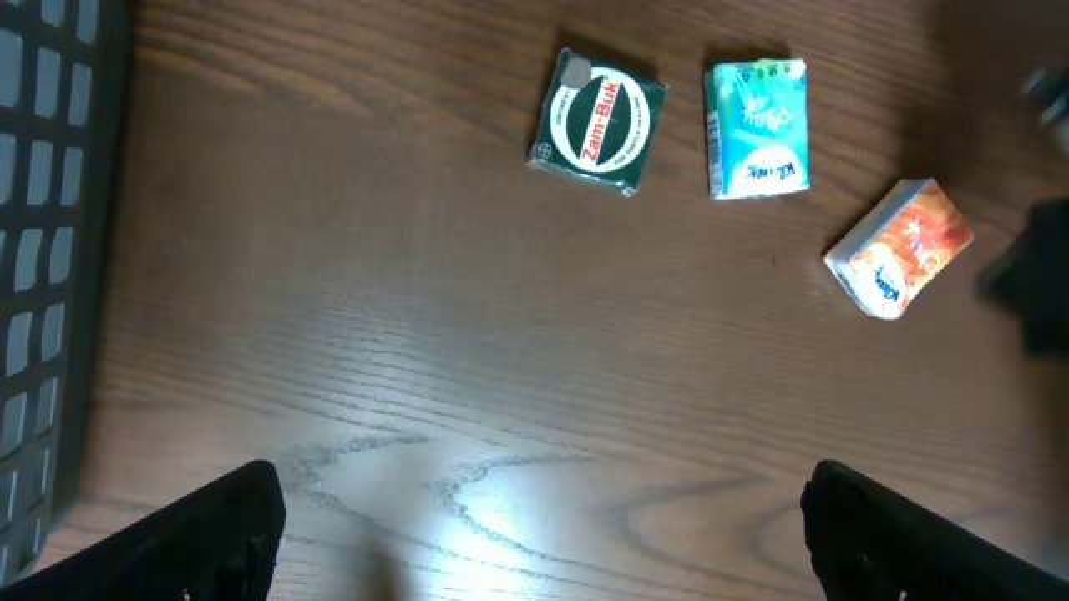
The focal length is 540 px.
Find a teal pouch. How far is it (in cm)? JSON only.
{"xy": [755, 90], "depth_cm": 29.8}
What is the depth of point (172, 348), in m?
0.307
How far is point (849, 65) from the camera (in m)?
0.332
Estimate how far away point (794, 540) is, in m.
0.373
